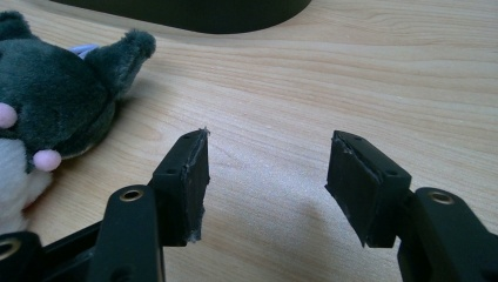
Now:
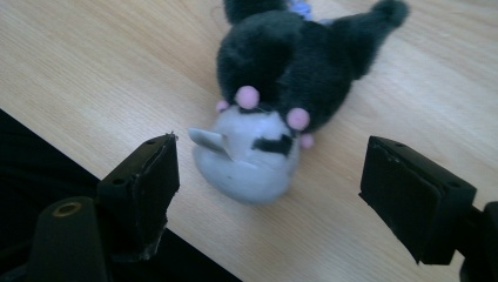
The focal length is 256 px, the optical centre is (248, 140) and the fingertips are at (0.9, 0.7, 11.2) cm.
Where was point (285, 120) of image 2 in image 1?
out of view
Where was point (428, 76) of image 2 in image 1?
[211, 97]
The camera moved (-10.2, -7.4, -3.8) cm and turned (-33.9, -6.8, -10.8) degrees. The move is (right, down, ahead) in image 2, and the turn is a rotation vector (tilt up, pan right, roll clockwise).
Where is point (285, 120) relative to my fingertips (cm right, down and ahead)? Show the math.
In image 1: out of view, so can't triangulate
Depth ≈ 12.0 cm
Right of the camera = (x - centre x) * depth / focal length = (285 - 248) * 12.0 / 256 = 1.7 cm
Down from the camera = (y - centre y) * depth / focal length = (120 - 140) * 12.0 / 256 = -0.9 cm
From the fingertips = (right, down, depth) - fingertips = (1.7, -0.9, 12.0) - (0.9, 0.7, 11.2) = (0.8, -1.6, 0.8) cm
Between the fingers? maybe
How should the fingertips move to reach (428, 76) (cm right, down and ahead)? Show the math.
In image 1: (211, 97)
Lens distortion: small
Corrected for the turn = (211, 97) rotated by (33.9, 6.8, 10.8) degrees = (265, -106)
Parallax in y = -106 - 76 = -182 px
Pixels from centre = -106 - 140 = -246 px
Depth = (focal length * move down - pixels from centre * move ahead) / parallax = (256 * (-7.4) - (-246) * (-3.8)) / (-182) = (-1894.4 - 934.8) / (-182) = -2829.2 / (-182) = 15.5 cm
Right of the camera = (x - centre x) * depth / focal length = (428 - 248) * 15.5 / 256 = 10.9 cm
Down from the camera = (y - centre y) * depth / focal length = (76 - 140) * 15.5 / 256 = -3.9 cm
From the fingertips = (right, down, depth) - fingertips = (10.9, -3.9, 15.5) - (0.9, 0.7, 11.2) = (10.0, -4.6, 4.3) cm
Between the fingers? no
